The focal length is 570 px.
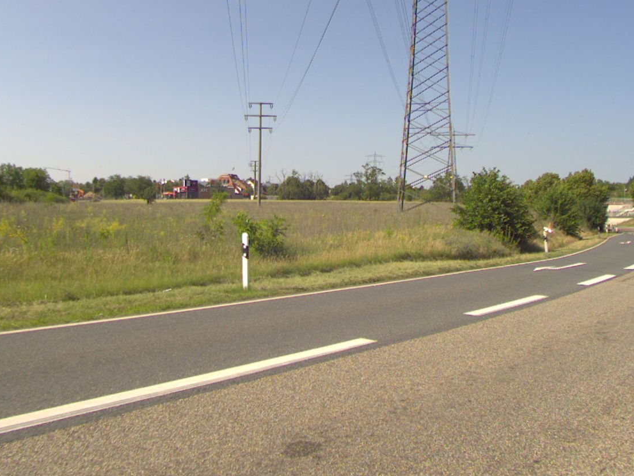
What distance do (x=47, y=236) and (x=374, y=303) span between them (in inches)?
621

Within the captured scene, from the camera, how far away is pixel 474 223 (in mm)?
30212

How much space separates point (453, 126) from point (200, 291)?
57.0 metres

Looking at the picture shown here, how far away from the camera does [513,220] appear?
30.0 metres

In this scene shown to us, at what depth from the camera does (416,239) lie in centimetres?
2119

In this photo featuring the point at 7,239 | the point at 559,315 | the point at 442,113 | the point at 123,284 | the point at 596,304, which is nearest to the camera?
the point at 559,315

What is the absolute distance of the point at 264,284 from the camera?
488 inches

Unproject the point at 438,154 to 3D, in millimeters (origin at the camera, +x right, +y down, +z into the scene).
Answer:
(13374, -8945, 64105)

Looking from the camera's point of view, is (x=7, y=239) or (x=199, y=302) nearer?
(x=199, y=302)

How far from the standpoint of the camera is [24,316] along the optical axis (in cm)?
809

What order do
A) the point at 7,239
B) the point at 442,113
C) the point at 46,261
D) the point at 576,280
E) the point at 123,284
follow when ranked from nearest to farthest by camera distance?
the point at 123,284 < the point at 46,261 < the point at 576,280 < the point at 7,239 < the point at 442,113

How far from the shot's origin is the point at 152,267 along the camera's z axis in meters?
13.6

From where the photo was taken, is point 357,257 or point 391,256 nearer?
point 357,257

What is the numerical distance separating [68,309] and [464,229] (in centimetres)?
2090

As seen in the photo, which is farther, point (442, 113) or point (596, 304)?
point (442, 113)

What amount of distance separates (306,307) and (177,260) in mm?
7060

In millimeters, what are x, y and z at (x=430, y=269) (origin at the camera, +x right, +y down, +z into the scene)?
(3004, 798, 15670)

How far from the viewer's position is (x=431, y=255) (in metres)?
20.0

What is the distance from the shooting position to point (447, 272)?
1602cm

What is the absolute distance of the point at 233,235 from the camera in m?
19.8

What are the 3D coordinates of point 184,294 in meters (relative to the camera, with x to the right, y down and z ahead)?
(-2.47, 1.00, 10.43)

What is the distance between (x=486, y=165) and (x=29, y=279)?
25251 millimetres

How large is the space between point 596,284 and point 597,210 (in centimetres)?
6663
